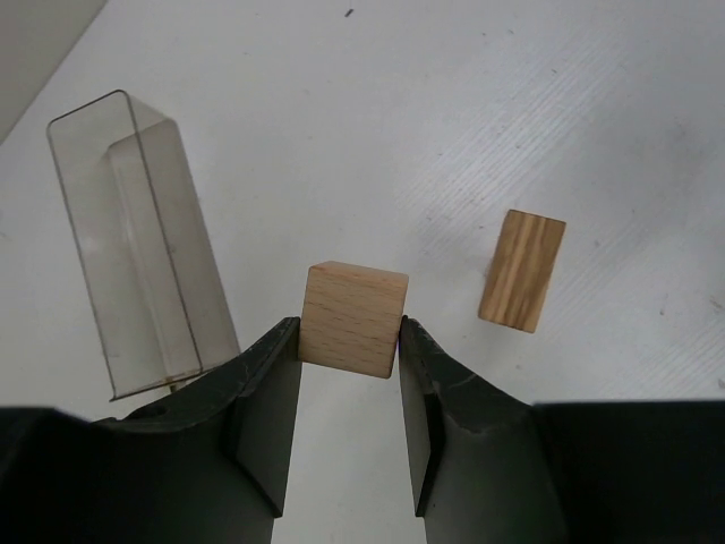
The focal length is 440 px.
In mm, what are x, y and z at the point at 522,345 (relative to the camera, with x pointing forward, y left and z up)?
(327, -116, -49)

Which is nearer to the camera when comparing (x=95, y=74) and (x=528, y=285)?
(x=528, y=285)

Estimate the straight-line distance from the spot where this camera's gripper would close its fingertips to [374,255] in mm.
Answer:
206

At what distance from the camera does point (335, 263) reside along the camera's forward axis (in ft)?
0.509

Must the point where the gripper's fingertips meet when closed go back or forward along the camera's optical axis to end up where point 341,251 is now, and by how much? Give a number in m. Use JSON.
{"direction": "forward", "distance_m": 0.209}

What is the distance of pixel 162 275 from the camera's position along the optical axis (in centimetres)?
39.4

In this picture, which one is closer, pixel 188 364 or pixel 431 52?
pixel 431 52

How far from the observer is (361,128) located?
0.354m

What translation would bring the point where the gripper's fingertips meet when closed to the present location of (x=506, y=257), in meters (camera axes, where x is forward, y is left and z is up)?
(0.081, -0.079, 0.027)

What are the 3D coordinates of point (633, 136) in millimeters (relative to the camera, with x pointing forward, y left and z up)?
(310, -189, 100)

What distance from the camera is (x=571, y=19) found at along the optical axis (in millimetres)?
319

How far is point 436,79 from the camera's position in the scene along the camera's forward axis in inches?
13.40

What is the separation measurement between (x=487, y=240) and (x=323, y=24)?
0.221 m

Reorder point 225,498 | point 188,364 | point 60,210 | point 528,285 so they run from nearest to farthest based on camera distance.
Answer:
1. point 225,498
2. point 528,285
3. point 188,364
4. point 60,210

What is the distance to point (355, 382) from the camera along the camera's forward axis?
1.167 ft

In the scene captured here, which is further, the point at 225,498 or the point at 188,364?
the point at 188,364

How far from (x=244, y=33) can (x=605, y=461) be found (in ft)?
1.404

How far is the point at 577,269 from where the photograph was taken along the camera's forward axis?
31.9cm

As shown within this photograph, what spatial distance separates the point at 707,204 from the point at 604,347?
11.9cm

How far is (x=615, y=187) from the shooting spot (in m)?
0.313

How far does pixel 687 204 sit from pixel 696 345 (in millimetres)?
97

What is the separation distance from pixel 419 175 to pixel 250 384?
0.282m

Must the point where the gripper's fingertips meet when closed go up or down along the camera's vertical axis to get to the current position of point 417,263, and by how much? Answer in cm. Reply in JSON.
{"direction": "up", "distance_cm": 2.8}

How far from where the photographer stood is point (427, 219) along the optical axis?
343 mm

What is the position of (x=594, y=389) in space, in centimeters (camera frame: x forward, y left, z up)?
(31.7, -16.4, -8.0)

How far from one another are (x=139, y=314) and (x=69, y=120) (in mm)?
166

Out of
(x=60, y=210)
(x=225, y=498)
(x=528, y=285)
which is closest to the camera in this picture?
(x=225, y=498)
